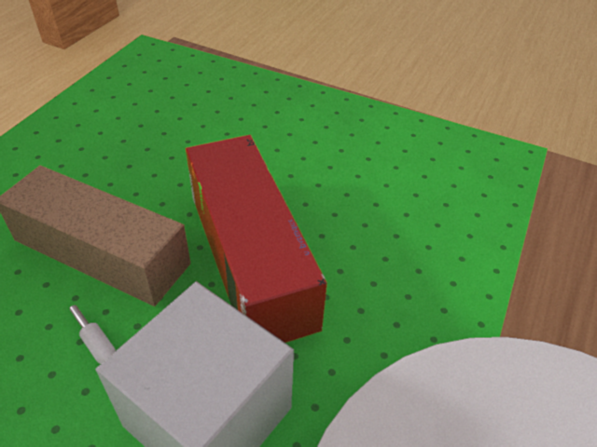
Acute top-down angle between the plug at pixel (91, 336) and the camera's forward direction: 42 degrees
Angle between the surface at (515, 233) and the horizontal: 0 degrees
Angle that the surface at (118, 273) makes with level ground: 90 degrees
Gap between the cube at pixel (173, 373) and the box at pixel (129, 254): 3.7 cm
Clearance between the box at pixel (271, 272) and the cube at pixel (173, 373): 0.9 cm
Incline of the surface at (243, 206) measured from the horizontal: 0 degrees
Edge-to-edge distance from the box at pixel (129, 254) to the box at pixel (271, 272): 1.3 cm
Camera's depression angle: 47 degrees
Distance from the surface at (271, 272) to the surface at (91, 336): 9.4 cm
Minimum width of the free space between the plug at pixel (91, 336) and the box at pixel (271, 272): 6.0 cm
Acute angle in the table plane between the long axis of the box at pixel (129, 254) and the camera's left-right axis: 27 degrees
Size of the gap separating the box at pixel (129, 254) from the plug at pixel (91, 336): 2.0 cm
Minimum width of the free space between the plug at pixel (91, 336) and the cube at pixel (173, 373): 2.5 cm
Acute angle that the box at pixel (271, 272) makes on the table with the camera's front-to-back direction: 22 degrees
